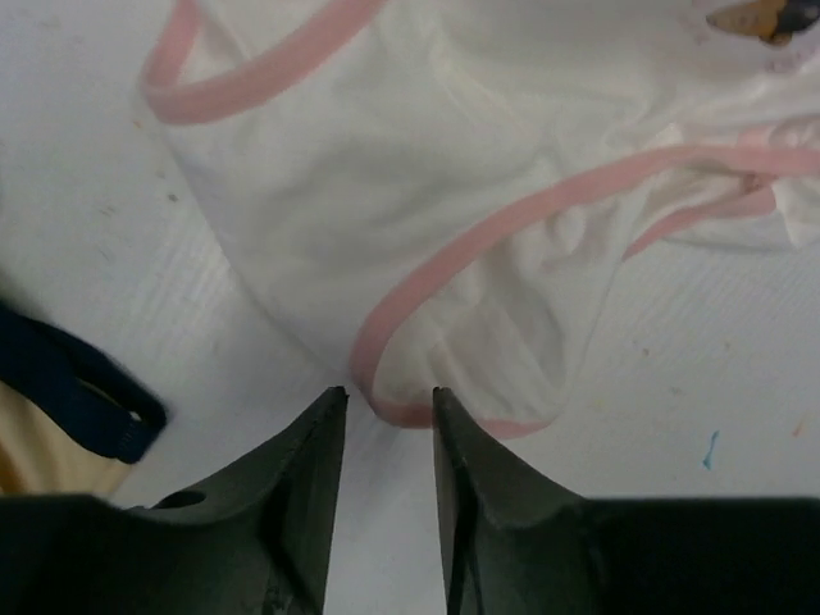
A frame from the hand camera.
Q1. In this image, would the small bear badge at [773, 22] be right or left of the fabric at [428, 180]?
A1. Right

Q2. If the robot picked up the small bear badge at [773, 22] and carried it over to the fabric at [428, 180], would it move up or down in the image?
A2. Down

